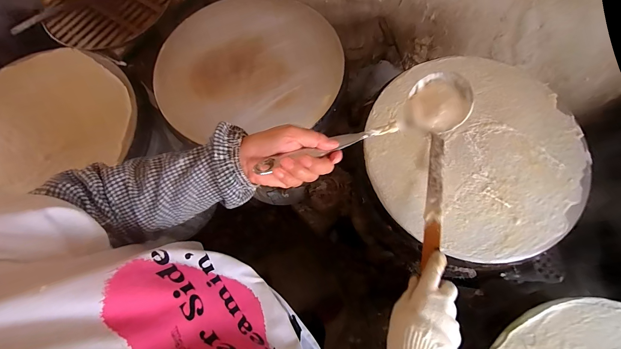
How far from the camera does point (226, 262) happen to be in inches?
15.46

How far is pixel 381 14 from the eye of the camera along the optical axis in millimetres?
827

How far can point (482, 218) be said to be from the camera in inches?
19.44

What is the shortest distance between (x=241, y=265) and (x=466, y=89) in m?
0.42

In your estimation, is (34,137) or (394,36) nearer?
(34,137)

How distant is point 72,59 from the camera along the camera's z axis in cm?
62.4

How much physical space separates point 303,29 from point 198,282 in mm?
545

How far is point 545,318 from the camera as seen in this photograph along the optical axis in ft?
1.45

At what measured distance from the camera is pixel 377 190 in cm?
52.3

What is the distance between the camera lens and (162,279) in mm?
286

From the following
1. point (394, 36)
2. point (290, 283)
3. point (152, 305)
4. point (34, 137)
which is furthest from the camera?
point (290, 283)

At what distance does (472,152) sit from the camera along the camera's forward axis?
52.4 centimetres

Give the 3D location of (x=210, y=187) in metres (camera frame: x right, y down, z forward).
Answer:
(-0.119, 0.015, 0.346)

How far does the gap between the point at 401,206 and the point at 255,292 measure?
0.923 feet

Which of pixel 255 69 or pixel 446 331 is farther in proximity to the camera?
pixel 255 69

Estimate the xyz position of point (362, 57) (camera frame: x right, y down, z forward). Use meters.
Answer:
(0.184, -0.413, 1.028)

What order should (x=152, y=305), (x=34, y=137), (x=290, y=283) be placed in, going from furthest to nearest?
(x=290, y=283) > (x=34, y=137) > (x=152, y=305)

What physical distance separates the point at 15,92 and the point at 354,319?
1347 millimetres

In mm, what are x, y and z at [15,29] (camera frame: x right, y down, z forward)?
(-943, -463, 925)

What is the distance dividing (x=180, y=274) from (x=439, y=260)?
13.58 inches

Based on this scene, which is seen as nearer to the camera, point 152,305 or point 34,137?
point 152,305

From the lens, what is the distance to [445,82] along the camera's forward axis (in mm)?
451

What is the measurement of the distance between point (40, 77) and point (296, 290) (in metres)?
1.16
